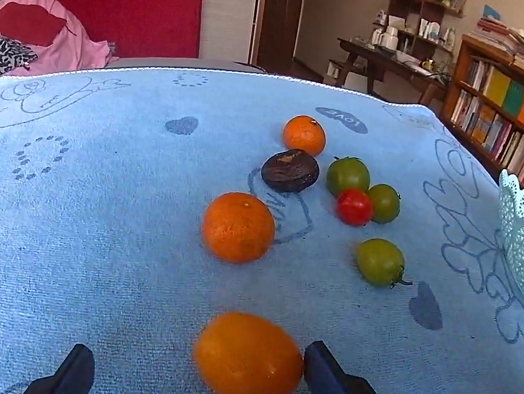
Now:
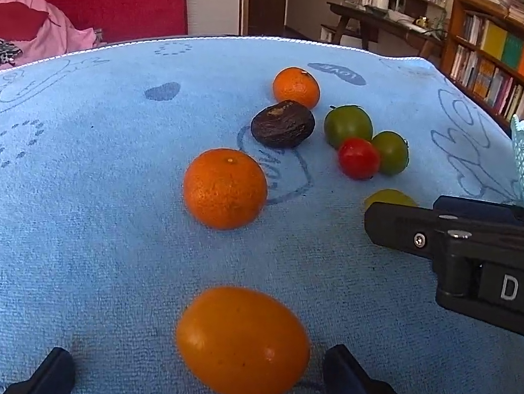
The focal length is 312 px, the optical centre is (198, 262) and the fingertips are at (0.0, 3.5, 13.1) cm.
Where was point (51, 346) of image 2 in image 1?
[74, 345]
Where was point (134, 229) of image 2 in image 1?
[155, 254]
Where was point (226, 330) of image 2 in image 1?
[237, 348]
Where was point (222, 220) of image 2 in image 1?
[234, 255]
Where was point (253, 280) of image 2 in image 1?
[257, 308]
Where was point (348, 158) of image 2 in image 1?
[345, 207]
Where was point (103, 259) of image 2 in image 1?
[127, 279]
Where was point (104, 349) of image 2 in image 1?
[127, 357]
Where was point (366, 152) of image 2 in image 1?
[362, 203]
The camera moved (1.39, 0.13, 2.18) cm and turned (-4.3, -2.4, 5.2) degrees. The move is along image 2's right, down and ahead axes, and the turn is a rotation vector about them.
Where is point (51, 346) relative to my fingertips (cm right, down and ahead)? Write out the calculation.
Same point in image 1: (74, 345)
Lens distortion: too large to triangulate
Depth by eye ≈ 11.4 cm
Right of the camera ≈ -6.0 cm
Down from the camera ≈ 3.4 cm
Offset = (right, down, depth) − fingertips = (-6.0, 3.4, 11.4) − (0.0, 3.5, 13.1) = (-6.0, -0.1, -1.7) cm
Between the fingers? no
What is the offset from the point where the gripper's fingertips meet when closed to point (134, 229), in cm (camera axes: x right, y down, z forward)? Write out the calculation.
Same point in image 1: (155, 254)
Lens distortion: small
Corrected for the turn = (155, 254) rotated by (4.3, 2.4, -5.2) degrees = (166, 234)
Shift in x = 166 − 134 = 32 px
Pixels from centre = 166 − 198 = -32 px
Depth = (focal length × move right − pixels from centre × move ahead) / shift = (312 × 1.39 − (-32) × 2.18) / 32 = (433.68 − (-69.76)) / 32 = 503.44 / 32 = 15.7 cm
Right of the camera = (x − centre x) × depth / focal length = (134 − 198) × 15.7 / 312 = -3.2 cm
Down from the camera = (y − centre y) × depth / focal length = (229 − 262) × 15.7 / 312 = -1.7 cm
Offset = (right, down, depth) − fingertips = (-3.2, -1.7, 15.7) − (0.0, 3.5, 13.1) = (-3.2, -5.2, 2.6) cm
Between the fingers? no
